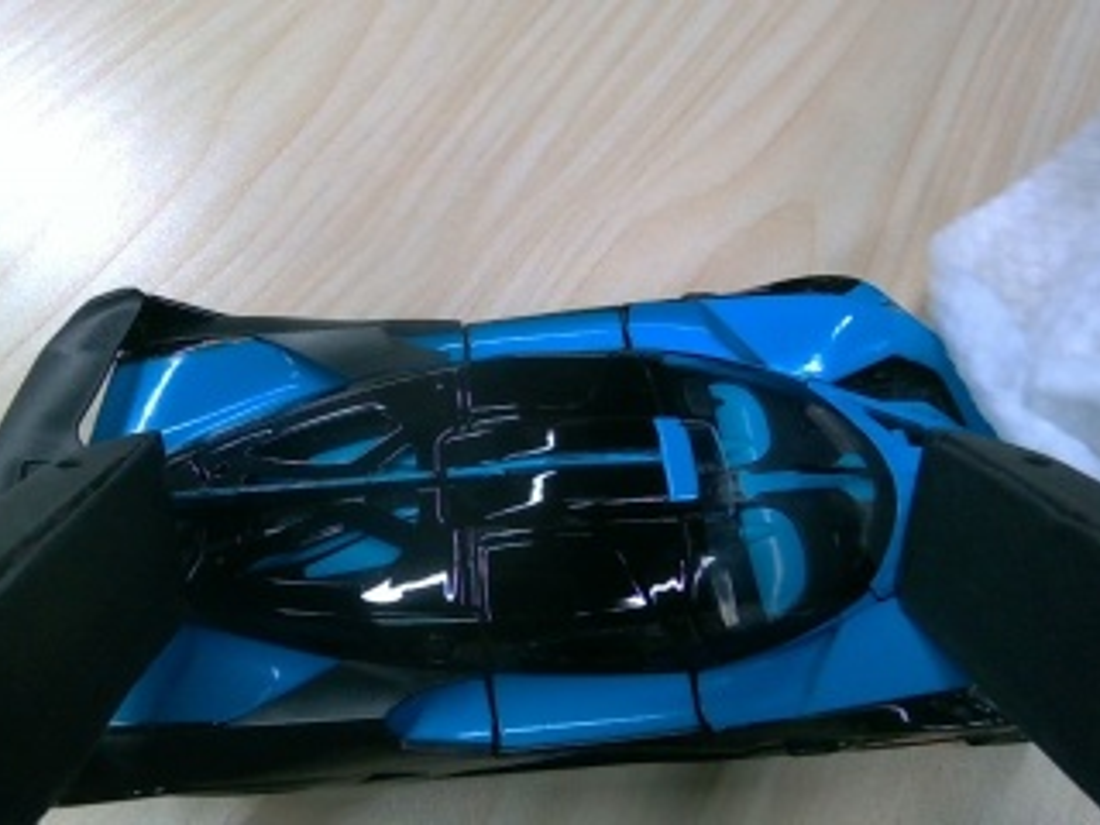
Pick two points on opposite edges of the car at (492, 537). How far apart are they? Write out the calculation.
Physical size: about 5.9 cm
Endpoints: (478, 324), (508, 767)
Size in the image = sqrt((508 - 478)^2 + (767 - 324)^2) = 444 px
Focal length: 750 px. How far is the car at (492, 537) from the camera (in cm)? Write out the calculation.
Depth = focal length * physical size / size in the image = 750 * 5.9 / 444 = 10.0 cm
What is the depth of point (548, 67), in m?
0.182
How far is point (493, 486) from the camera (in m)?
0.093
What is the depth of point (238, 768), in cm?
8.6
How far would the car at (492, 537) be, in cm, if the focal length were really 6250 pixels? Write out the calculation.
Depth = focal length * physical size / size in the image = 6250 * 5.9 / 444 = 83.1 cm
